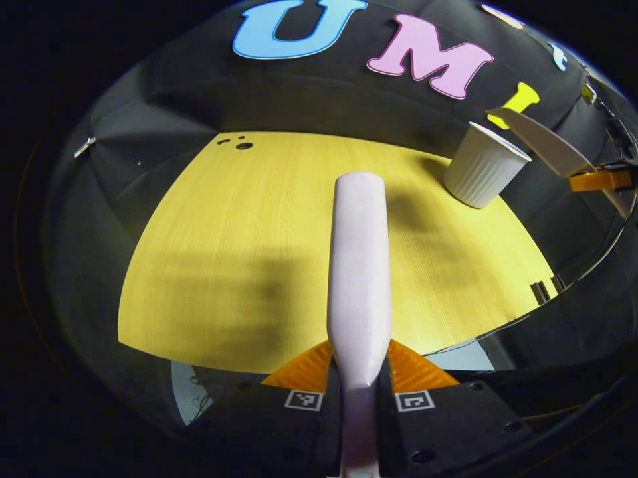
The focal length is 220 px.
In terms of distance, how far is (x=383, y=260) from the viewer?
4.42 inches

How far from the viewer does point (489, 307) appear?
300 millimetres

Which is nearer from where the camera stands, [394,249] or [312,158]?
[394,249]

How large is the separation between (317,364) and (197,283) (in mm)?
265

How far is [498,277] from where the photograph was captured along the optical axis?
1.153ft

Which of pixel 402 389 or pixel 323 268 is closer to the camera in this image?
pixel 402 389

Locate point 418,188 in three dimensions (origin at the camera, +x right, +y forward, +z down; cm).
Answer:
(26.7, 52.1, -15.9)

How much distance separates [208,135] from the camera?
0.609 metres

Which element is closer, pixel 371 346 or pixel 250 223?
pixel 371 346

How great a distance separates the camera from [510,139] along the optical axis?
1.478 ft

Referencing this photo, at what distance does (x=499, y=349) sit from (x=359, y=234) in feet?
4.937

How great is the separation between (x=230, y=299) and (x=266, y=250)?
0.106 m

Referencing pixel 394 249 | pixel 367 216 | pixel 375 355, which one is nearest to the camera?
pixel 375 355

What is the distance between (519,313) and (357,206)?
0.499 meters

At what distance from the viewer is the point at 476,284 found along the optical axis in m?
0.336

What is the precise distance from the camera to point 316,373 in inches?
3.63

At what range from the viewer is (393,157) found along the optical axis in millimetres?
621

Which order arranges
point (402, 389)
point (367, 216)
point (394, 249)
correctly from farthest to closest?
1. point (394, 249)
2. point (367, 216)
3. point (402, 389)

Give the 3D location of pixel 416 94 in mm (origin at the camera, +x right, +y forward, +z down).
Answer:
(262, 448, -501)

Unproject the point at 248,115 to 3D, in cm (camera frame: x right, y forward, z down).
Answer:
(-25.0, 55.1, -44.6)

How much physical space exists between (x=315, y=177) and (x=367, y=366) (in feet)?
1.536

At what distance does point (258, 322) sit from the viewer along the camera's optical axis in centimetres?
26.3

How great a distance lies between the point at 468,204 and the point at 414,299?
0.411 meters
